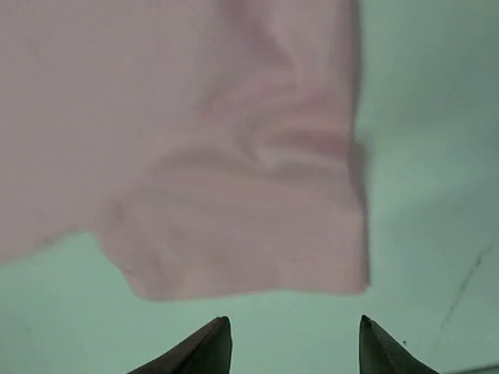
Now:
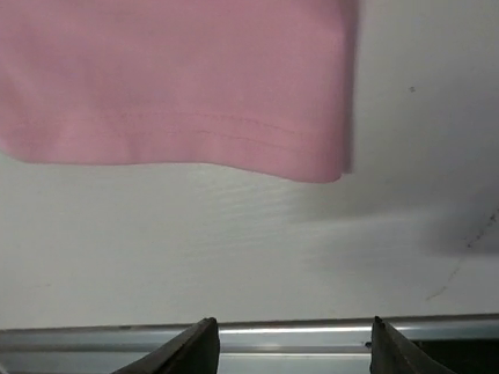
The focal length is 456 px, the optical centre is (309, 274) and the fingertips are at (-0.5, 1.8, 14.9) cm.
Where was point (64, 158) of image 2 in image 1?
[184, 295]
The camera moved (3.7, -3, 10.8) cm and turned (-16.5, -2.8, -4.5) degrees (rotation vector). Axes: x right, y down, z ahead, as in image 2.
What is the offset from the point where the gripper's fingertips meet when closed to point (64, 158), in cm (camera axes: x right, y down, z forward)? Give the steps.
Match in image 1: (184, 295)
Lens distortion: small
Without the rotation = (184, 295) rotated by (16.5, 2.8, 4.5) degrees = (208, 153)
Shift in x = 208 - 64 = 144 px
Pixels from centre = 208 - 309 = -101 px
Depth = (focal length × move right - pixels from centre × move ahead) / shift = (456 × 3.7 - (-101) × 10.8) / 144 = (1687.2 - (-1090.8)) / 144 = 2778 / 144 = 19.3 cm
Right of the camera ≈ -10.5 cm
Down from the camera ≈ -5.0 cm
From the fingertips = (right, down, depth) - fingertips = (-10.5, -5.0, 19.3) - (-0.5, 1.8, 14.9) = (-10.0, -6.8, 4.4) cm
Between the fingers? no
